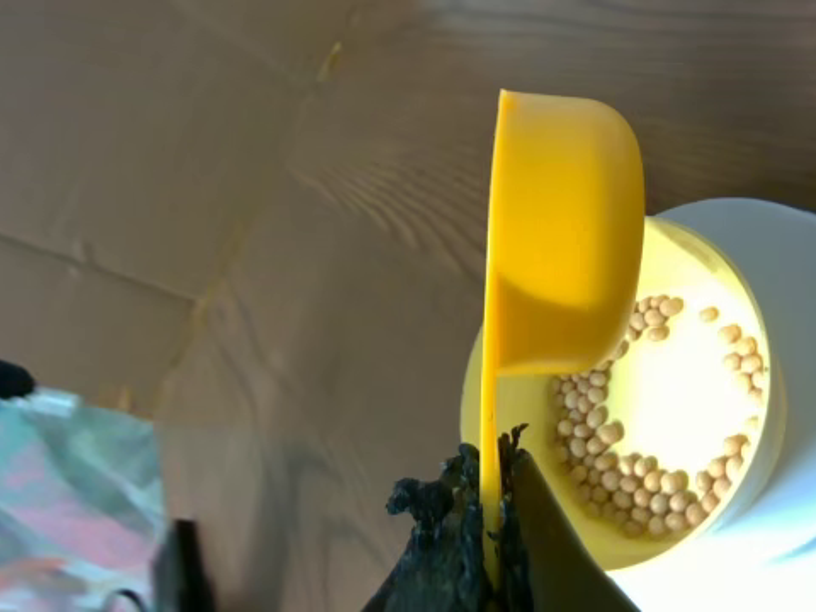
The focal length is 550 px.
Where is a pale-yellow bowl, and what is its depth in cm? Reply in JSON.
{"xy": [677, 402], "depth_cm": 19.7}
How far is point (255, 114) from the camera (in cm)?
82.0
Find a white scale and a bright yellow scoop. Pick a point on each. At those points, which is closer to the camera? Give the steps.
White scale: at (782, 560), depth ≈ 17.4 cm
Bright yellow scoop: at (568, 189), depth ≈ 10.6 cm
Comparison: 10.6 < 17.4
Closer: bright yellow scoop
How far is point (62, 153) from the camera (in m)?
0.72
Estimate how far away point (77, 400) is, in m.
0.83
